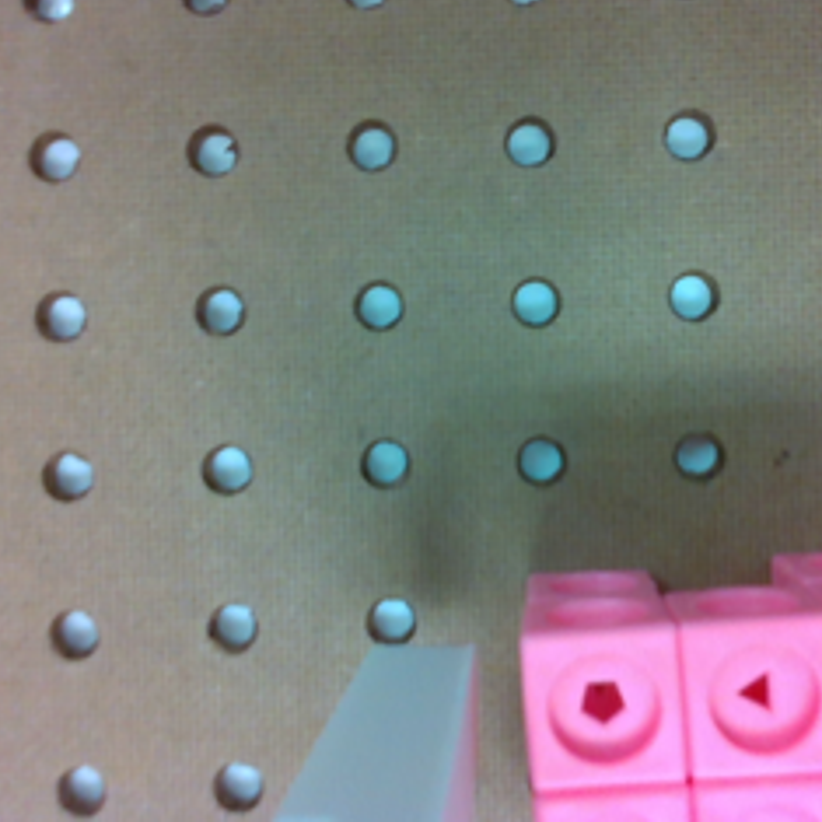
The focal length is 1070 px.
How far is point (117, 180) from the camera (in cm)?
16.9
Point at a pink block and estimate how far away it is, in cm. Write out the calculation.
Position in the image: (760, 645)
Edge pixels: (751, 590), (766, 775)
Span in the image = √((766 − 751)² + (775 − 590)²) = 186 px
Real span ≈ 2.4 cm
Distance from the camera = focal length × real span / span in the image = 1070 × 2.4 / 186 = 13.8 cm
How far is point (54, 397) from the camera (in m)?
0.170
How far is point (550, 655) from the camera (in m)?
0.132
